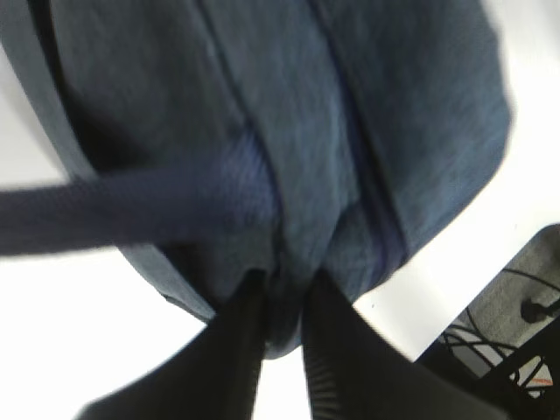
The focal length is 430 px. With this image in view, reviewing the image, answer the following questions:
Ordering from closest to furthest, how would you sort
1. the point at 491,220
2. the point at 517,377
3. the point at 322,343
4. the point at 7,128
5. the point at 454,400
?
the point at 454,400 → the point at 322,343 → the point at 7,128 → the point at 491,220 → the point at 517,377

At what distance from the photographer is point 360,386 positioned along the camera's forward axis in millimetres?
65

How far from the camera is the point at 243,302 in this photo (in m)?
0.095

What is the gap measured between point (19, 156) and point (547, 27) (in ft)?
1.445

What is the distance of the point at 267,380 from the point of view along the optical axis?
0.347 metres

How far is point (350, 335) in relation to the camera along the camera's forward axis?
0.272 ft

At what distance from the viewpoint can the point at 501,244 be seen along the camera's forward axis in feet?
1.319

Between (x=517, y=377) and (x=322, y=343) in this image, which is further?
(x=517, y=377)

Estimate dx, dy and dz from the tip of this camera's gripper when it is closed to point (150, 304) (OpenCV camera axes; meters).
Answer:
(-0.095, 0.047, 0.191)

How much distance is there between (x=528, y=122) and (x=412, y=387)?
40.2 centimetres

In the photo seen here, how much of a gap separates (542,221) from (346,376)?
0.420m

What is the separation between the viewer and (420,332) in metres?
0.386

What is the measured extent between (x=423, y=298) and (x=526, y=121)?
0.613 ft

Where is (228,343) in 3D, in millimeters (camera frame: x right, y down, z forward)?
(-9, 27, 78)

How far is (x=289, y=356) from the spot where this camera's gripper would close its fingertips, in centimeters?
25.1

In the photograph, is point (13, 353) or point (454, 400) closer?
point (454, 400)

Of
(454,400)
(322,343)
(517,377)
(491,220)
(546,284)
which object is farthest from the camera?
(546,284)

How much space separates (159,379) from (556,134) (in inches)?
17.61

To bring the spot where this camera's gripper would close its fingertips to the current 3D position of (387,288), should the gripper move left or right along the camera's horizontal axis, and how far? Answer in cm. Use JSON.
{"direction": "right", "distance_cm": 9.0}

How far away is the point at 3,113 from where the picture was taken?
0.889 ft

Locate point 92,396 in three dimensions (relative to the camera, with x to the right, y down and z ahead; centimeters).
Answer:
(-13.2, 14.1, 30.5)

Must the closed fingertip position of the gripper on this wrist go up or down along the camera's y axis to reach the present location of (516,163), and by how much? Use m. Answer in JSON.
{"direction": "up", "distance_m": 0.061}

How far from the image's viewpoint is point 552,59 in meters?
0.396

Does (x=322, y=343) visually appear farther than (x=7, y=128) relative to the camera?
No

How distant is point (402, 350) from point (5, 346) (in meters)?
0.307

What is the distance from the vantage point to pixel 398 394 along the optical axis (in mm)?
62

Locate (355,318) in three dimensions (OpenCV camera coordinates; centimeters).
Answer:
(1.6, 2.6, 9.0)
